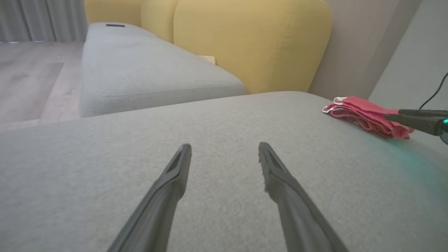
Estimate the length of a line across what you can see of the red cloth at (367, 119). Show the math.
Real size ≈ 5.7 cm
Edges: (364, 129), (374, 104)
Size in the image = √((374 − 364)² + (129 − 104)²) = 27 px
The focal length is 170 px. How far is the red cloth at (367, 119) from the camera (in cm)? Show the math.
Distance = focal length × real size ÷ size in the image = 170 × 5.7 ÷ 27 = 35.9 cm
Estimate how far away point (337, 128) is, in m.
0.349
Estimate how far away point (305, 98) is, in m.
0.506
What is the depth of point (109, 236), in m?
0.127
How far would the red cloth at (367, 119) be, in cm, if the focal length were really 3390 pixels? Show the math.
Distance = focal length × real size ÷ size in the image = 3390 × 5.7 ÷ 27 = 715.7 cm
